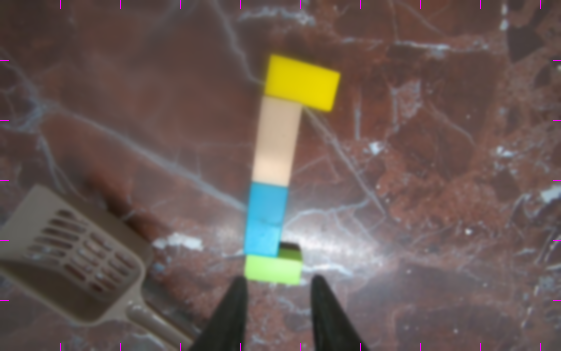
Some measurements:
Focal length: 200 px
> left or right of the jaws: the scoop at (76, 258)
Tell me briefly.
Left, no doubt.
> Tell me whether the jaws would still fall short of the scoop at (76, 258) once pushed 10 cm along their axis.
No.
